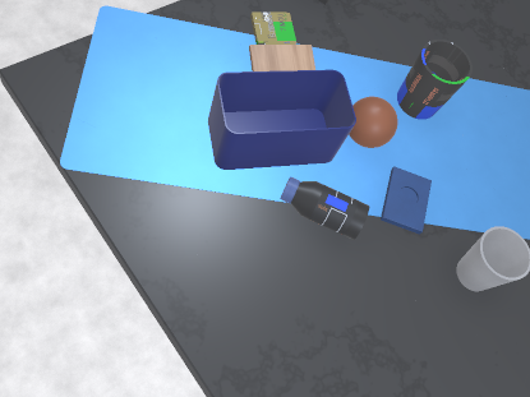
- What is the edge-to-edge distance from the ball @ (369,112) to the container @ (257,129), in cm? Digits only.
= 1.5
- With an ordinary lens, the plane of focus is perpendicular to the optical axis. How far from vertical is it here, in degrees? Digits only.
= 62
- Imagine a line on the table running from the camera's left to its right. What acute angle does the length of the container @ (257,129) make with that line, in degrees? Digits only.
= 11
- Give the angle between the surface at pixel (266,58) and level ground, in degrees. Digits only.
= 10
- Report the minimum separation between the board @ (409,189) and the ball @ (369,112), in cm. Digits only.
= 3.1
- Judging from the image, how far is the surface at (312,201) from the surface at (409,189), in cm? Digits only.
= 15.4
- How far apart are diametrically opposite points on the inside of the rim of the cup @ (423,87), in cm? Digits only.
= 6.4
